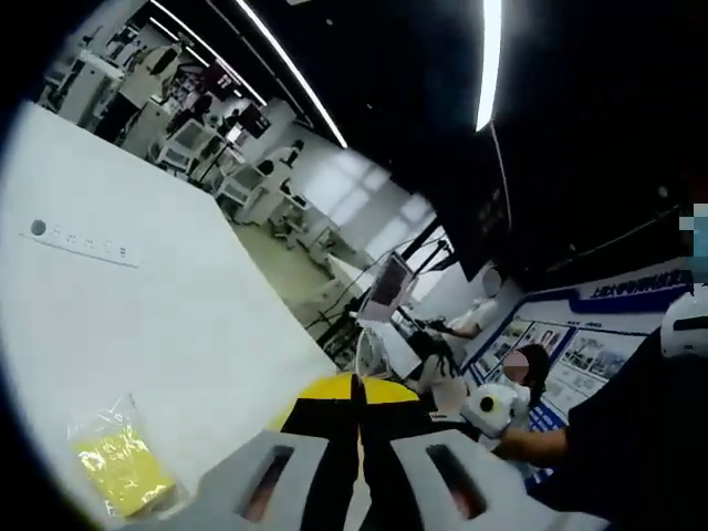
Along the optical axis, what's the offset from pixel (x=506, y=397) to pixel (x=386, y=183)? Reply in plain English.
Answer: That's about 500 centimeters.
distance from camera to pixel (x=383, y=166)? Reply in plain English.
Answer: It's about 529 centimeters away.
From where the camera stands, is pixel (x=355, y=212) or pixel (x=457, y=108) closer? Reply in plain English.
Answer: Looks like pixel (x=457, y=108).
